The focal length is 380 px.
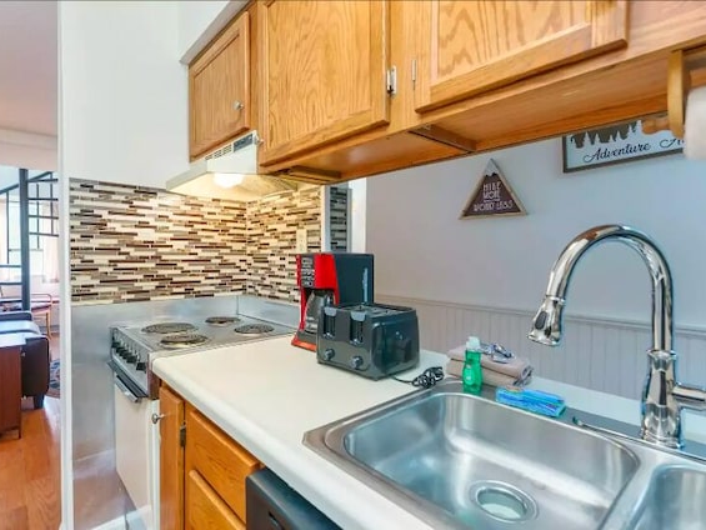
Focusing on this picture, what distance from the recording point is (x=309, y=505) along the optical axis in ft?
2.03

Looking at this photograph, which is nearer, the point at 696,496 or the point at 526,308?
the point at 696,496

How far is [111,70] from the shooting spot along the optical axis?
1.52m

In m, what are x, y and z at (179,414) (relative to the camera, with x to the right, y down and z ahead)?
(-0.46, 0.40, 1.01)

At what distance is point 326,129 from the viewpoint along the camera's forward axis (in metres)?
1.05

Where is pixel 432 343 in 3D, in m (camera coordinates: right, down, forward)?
(0.58, 0.57, 2.80)

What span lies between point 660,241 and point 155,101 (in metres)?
2.44

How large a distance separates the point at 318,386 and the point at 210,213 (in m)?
1.19

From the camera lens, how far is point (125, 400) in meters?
1.39

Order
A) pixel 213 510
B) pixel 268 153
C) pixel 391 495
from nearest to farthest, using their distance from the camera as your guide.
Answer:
pixel 391 495 < pixel 213 510 < pixel 268 153

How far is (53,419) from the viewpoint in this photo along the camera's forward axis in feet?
8.97

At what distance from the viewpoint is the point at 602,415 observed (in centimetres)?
81

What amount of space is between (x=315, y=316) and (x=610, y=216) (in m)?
1.74

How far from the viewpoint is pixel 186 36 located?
162cm

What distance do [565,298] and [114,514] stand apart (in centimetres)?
186

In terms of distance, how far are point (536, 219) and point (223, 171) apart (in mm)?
1888

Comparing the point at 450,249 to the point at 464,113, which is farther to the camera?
the point at 450,249

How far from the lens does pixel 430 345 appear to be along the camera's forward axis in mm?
2818

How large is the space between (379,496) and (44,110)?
142 inches

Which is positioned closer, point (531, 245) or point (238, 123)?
point (238, 123)

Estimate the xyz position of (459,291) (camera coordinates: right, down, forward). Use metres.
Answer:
(0.75, 0.19, 2.72)

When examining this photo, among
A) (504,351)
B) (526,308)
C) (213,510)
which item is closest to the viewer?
(213,510)

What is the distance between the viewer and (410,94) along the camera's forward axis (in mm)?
866
